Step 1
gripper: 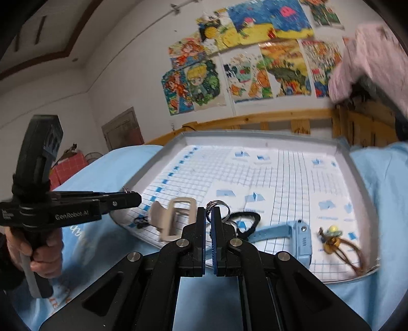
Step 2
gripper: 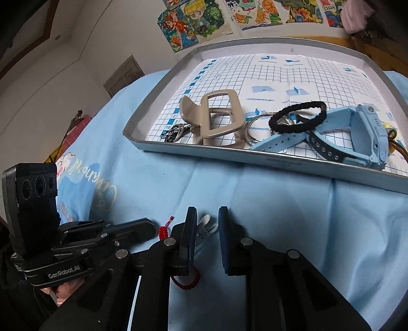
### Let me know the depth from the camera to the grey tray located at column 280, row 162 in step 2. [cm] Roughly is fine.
10 cm, roughly.

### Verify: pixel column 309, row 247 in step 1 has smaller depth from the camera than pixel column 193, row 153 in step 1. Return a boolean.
True

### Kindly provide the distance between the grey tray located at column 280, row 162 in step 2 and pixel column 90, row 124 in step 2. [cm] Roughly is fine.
Best guess: 50 cm.

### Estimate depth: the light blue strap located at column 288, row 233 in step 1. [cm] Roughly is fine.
13 cm.

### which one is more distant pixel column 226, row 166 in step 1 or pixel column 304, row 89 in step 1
My answer is pixel column 304, row 89 in step 1.

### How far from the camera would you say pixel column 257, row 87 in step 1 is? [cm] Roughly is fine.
I'd say 82 cm.

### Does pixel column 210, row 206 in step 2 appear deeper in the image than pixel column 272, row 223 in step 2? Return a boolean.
True

